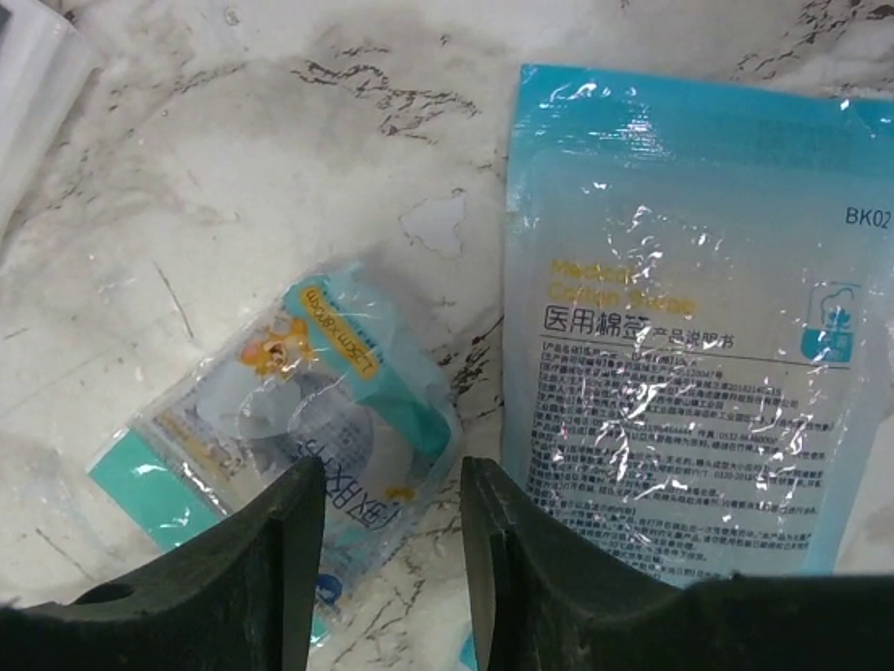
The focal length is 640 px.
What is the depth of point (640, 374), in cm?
14.3
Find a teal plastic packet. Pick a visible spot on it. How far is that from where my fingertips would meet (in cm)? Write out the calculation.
Where the fingertips would meet: at (392, 469), depth: about 14.9 cm
Teal plastic packet: at (330, 380), depth: about 14.6 cm
Forward = object depth - fingertip depth = 14.6 - 14.9 = -0.3 cm
Right of the fingertips: about -1.4 cm
Down from the fingertips: about -2.1 cm
Distance = sqrt(forward^2 + right^2 + down^2) = sqrt((-0.3)^2 + (-1.4)^2 + (-2.1)^2) = 2.5 cm
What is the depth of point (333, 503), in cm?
15.4
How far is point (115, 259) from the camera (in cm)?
15.8
